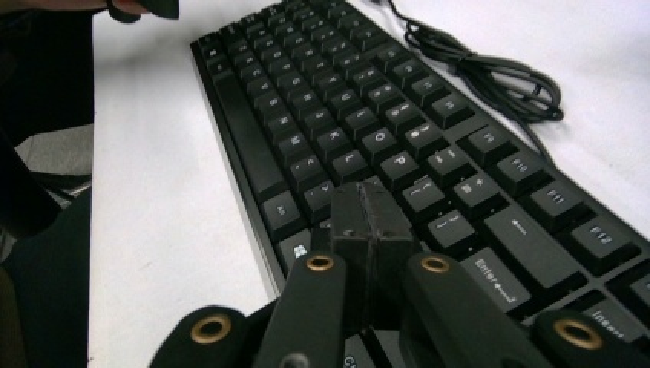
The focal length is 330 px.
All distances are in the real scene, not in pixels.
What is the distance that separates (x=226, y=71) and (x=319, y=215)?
145 millimetres

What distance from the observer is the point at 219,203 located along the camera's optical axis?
189 mm

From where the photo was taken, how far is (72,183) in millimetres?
1178

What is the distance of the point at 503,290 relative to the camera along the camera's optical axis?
4.49 inches

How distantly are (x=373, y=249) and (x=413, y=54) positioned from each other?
171 millimetres

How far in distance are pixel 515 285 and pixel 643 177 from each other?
93 millimetres

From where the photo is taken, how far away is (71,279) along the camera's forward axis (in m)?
0.233

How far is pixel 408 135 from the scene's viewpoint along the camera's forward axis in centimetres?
16.3

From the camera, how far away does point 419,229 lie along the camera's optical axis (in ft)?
0.450

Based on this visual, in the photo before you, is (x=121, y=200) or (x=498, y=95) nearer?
(x=498, y=95)

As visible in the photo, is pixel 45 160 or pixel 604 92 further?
pixel 45 160

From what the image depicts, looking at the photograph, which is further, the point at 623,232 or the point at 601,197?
the point at 601,197

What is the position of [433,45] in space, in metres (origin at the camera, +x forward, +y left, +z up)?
(0.219, -0.072, 0.092)

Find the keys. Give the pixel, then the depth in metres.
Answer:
[345,115], 0.186 metres

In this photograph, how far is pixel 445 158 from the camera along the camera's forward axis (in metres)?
0.150

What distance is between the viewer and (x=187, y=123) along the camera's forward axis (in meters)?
0.240

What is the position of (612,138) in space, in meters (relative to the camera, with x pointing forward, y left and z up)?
(0.164, -0.142, 0.022)

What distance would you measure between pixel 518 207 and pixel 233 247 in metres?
0.132
